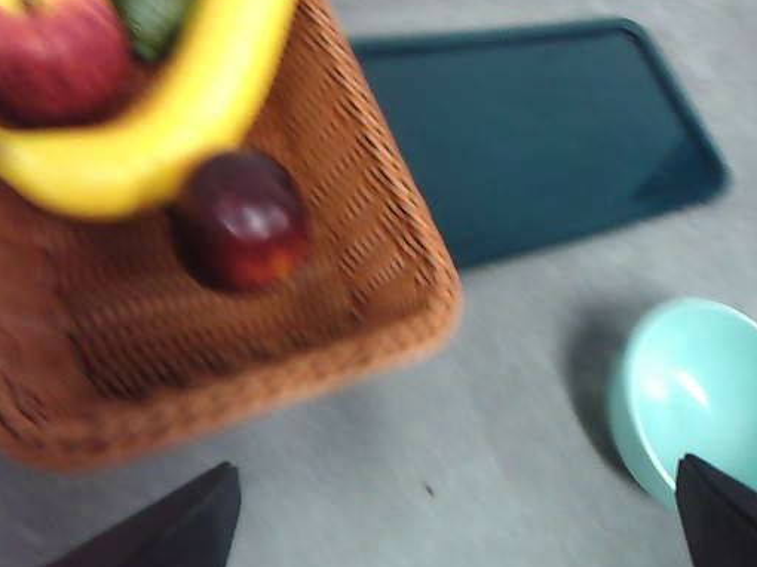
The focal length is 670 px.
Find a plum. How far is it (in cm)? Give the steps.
Pixel: (242, 221)
Edge pixels: (207, 160), (269, 284)
Size in pixels = sqrt((269 - 207)**2 + (284 - 160)**2) = 139 px
True size ~ 5.9 cm
Distance = focal length * true size / size in pixels = 670 * 5.9 / 139 = 28.4 cm
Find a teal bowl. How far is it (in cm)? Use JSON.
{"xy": [717, 402], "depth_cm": 42.0}
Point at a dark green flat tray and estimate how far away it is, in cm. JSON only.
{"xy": [532, 131], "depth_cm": 45.4}
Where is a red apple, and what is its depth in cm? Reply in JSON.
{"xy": [46, 40], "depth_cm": 27.8}
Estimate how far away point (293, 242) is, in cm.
29.8
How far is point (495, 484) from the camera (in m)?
0.354
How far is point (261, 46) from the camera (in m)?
0.332
